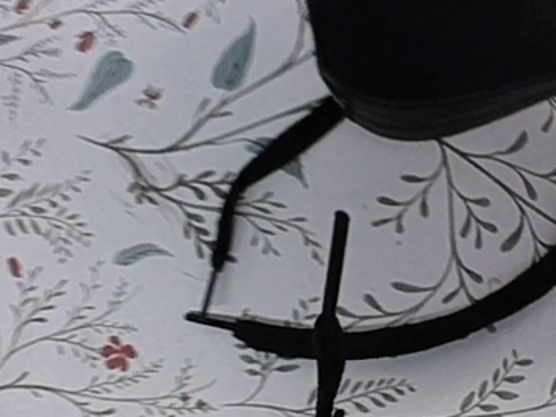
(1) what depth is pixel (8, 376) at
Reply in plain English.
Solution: Roughly 203 millimeters from the viewpoint.
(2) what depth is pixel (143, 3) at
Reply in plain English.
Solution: Roughly 227 millimeters from the viewpoint.
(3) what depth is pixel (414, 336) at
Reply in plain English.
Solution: Roughly 171 millimeters from the viewpoint.
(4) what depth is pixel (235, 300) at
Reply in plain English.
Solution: Roughly 189 millimeters from the viewpoint.
